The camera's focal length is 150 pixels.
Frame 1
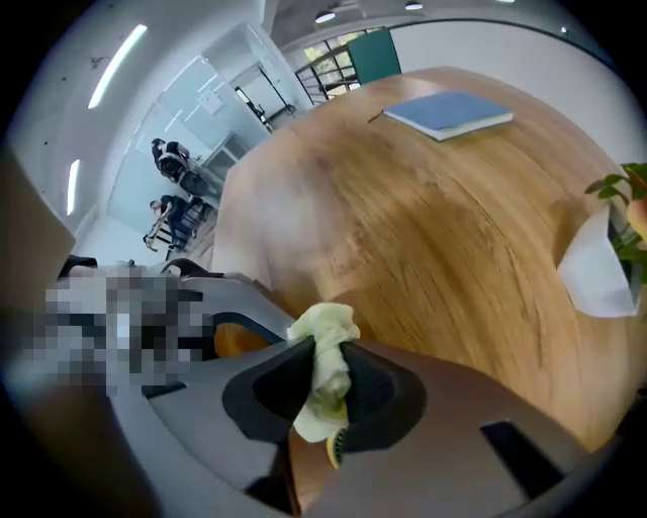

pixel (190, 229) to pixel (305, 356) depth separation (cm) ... 276
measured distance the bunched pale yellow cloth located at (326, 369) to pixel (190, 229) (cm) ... 429
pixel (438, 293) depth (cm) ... 10
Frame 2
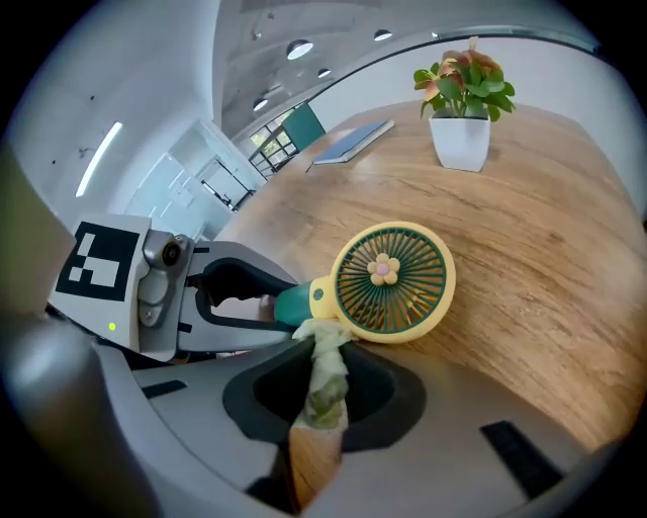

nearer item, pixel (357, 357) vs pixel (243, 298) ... pixel (357, 357)
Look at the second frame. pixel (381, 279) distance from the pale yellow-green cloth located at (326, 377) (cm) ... 7
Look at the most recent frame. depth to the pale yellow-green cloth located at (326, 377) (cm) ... 8
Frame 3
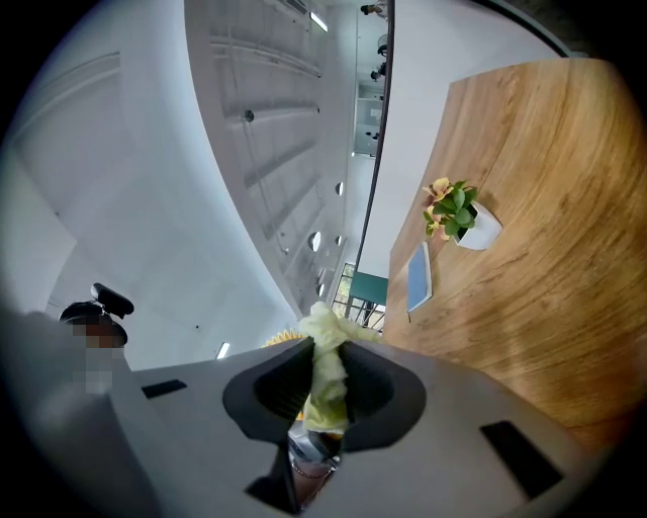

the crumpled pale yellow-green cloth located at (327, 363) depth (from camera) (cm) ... 9
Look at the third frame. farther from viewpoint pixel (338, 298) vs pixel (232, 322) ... pixel (338, 298)
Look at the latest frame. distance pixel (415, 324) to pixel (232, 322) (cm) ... 398
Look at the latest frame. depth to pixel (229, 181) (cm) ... 115
